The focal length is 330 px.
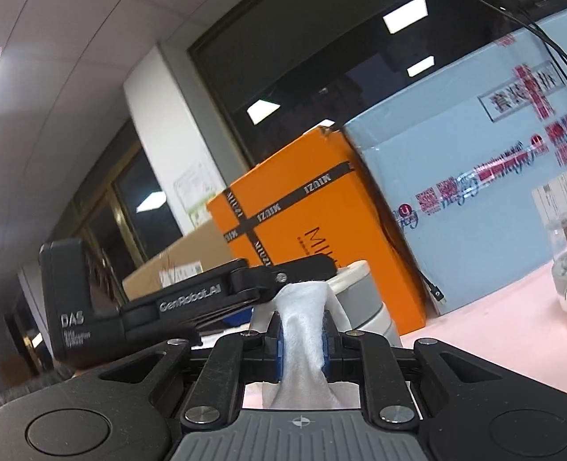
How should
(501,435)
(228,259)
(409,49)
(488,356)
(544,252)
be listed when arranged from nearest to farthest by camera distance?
(501,435), (488,356), (544,252), (228,259), (409,49)

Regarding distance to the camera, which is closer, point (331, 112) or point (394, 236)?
point (394, 236)

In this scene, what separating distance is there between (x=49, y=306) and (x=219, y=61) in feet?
9.110

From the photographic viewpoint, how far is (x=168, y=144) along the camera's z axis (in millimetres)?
2221

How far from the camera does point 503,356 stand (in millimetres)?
239

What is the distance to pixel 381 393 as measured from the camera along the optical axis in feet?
0.202

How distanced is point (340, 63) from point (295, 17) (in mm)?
527

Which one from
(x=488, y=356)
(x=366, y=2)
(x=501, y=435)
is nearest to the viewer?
(x=501, y=435)

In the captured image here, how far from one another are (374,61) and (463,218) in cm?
239.0

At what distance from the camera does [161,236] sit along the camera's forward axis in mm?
3112

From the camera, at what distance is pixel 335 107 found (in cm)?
245.4

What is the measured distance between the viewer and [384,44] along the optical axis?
85.23 inches

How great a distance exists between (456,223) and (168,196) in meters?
2.197

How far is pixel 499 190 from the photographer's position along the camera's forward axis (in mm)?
351

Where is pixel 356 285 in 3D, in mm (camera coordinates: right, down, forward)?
(42, 31, 185)

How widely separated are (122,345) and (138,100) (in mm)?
2596

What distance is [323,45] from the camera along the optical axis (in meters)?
2.201

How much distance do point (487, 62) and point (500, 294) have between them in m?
0.302

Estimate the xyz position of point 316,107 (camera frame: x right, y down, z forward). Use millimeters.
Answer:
(250, -978, 2491)

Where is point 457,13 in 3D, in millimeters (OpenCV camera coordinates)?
(1407, -1815, 2015)

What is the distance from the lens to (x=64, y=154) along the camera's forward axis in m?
2.660

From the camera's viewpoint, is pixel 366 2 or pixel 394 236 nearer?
pixel 394 236
